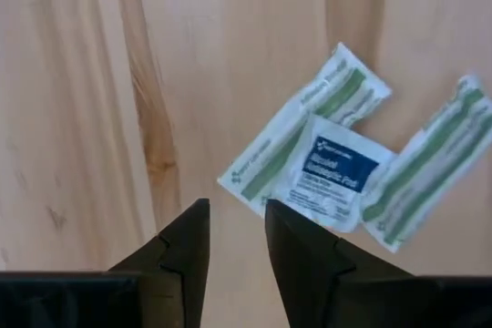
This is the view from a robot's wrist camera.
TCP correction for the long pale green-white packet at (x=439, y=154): 4.3 inches to the right, 0.4 inches up.
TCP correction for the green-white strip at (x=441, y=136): 4.3 inches to the right, 0.7 inches up.
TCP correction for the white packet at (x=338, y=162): 2.1 inches to the right, 0.3 inches up.
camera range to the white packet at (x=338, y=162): 5.8 inches.
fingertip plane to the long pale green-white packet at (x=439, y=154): 2.0 inches.
